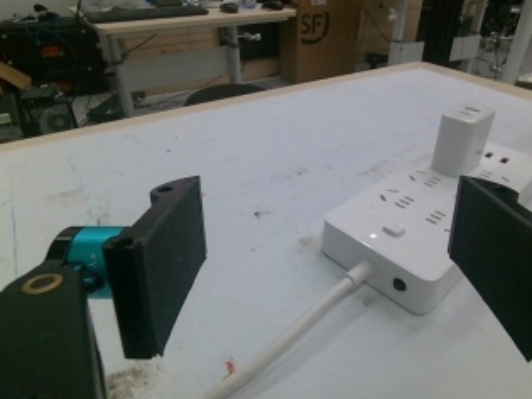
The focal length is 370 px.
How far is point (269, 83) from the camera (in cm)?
272.5
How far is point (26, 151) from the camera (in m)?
0.398
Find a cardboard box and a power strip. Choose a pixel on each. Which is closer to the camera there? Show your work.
Cardboard box: at (318, 34), depth ≈ 258.5 cm
Power strip: at (385, 229), depth ≈ 24.4 cm
Compare the depths: 24.4 < 258.5
Closer: power strip
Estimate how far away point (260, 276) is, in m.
0.250
